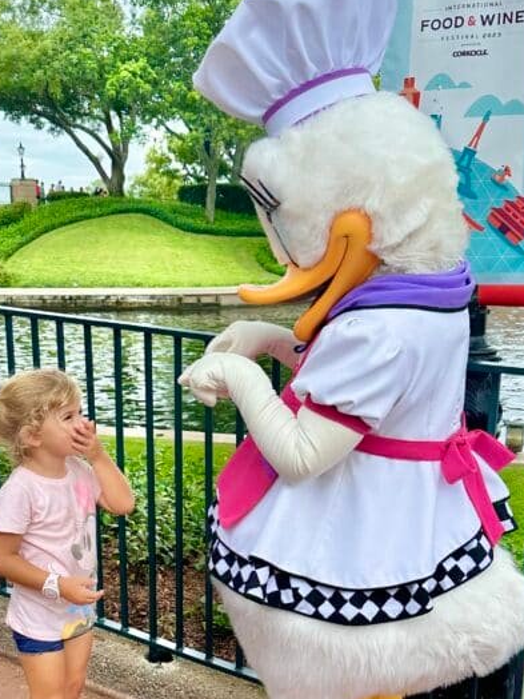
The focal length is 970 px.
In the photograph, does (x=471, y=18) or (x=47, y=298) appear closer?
(x=471, y=18)

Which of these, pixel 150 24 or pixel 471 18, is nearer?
pixel 471 18

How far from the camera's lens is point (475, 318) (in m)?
2.76

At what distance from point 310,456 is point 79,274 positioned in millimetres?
27887

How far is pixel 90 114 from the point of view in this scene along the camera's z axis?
4419 cm

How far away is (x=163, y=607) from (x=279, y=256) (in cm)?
173

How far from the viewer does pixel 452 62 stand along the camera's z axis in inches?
111

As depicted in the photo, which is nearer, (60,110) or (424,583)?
(424,583)

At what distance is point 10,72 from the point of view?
136ft

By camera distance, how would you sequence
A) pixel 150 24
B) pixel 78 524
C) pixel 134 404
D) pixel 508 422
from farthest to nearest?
pixel 150 24, pixel 134 404, pixel 508 422, pixel 78 524

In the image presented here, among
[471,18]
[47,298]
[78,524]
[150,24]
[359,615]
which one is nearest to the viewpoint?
[359,615]

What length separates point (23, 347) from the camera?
13.2m

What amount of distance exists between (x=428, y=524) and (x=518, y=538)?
3096 millimetres

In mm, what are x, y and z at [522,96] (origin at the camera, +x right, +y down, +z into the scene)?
(703, -676, 2790)

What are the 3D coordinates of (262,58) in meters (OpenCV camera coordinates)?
(0.00, -0.58, 2.07)

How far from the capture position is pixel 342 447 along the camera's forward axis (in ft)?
6.28

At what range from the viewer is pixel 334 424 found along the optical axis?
1.90 m

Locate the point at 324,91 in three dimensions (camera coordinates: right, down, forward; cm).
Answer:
(13, -52, 207)

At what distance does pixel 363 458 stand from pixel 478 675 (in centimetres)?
61

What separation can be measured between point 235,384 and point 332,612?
20.5 inches

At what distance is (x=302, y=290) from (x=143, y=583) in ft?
6.34

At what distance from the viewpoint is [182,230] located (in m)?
38.6

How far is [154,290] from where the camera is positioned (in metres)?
26.6
